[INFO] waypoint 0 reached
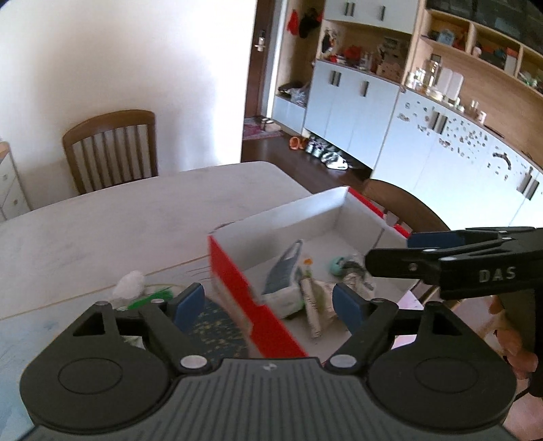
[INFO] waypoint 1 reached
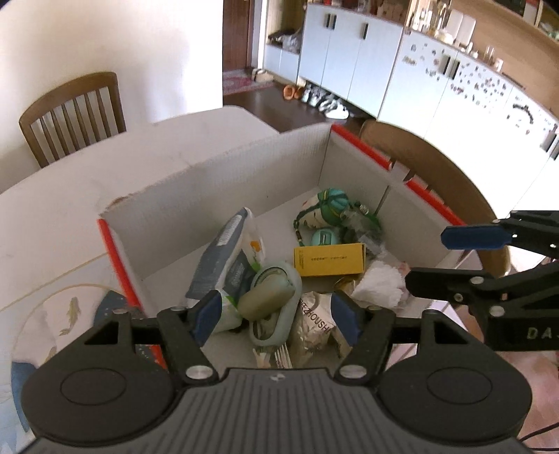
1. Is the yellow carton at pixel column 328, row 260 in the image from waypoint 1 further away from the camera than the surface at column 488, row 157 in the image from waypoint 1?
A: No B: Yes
A
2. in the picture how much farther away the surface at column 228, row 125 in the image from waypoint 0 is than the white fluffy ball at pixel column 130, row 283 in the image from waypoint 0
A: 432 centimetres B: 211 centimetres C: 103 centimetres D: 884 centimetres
C
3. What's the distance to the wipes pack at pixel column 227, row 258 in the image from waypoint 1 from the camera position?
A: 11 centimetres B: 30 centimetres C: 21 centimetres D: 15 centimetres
C
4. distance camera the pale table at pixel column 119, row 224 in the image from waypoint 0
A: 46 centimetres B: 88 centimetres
A
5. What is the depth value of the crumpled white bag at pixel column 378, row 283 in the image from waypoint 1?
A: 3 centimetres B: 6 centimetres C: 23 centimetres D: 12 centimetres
C
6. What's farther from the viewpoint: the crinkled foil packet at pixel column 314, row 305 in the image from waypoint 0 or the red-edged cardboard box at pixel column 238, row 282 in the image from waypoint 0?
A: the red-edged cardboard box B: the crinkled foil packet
B
